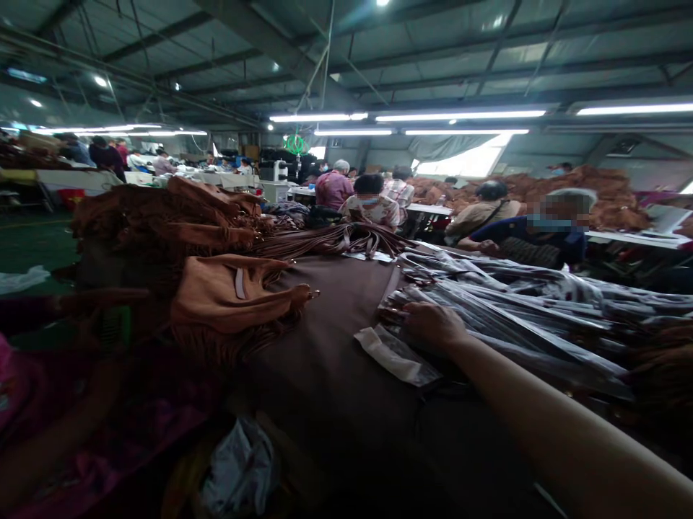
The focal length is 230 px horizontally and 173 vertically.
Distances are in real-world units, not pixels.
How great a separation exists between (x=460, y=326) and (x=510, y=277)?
0.654m

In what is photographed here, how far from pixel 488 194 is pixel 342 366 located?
228.5 centimetres

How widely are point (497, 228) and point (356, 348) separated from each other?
1362 millimetres

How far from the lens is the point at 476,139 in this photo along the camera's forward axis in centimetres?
788.5

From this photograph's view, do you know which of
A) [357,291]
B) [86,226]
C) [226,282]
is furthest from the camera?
[86,226]

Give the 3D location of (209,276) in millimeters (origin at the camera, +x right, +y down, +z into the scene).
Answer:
(-306, 52, 463)

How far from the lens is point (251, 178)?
5.444 meters

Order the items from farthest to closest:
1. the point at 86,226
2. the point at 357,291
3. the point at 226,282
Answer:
the point at 86,226
the point at 357,291
the point at 226,282

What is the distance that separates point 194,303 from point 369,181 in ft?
4.758

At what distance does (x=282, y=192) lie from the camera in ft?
9.589

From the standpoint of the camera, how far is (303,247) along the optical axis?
2.793 ft

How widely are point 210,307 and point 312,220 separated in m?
0.904

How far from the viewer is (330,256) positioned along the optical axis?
2.849 feet

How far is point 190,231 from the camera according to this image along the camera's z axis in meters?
0.620

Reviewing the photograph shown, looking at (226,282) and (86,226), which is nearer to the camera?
(226,282)

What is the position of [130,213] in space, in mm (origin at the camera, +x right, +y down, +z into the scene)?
(-831, -234, 738)

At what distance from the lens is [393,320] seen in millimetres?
534

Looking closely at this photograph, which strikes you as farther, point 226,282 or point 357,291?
point 357,291

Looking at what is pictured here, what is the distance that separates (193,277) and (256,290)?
0.466 feet

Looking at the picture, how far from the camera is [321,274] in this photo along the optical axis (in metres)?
0.713

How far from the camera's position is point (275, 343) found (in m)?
0.407

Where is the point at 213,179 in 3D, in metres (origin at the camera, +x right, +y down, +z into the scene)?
(-2.933, -2.370, 4.546)
